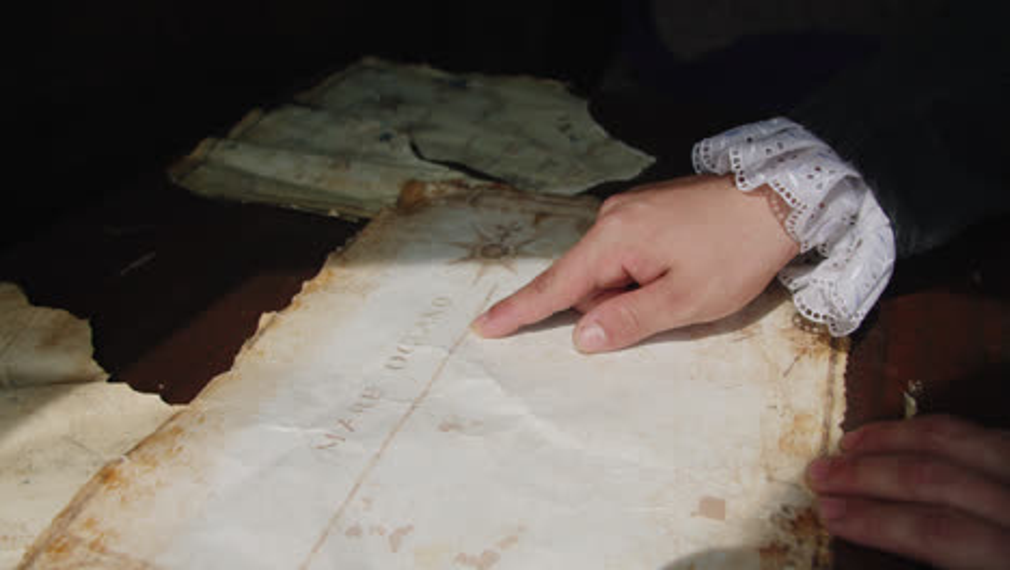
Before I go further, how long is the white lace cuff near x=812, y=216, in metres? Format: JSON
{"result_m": 0.104}
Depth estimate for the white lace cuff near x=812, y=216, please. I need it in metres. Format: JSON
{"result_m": 0.467}
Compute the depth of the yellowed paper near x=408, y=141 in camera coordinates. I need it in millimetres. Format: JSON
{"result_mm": 656}
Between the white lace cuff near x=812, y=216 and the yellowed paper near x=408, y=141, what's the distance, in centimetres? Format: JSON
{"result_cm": 28.8}
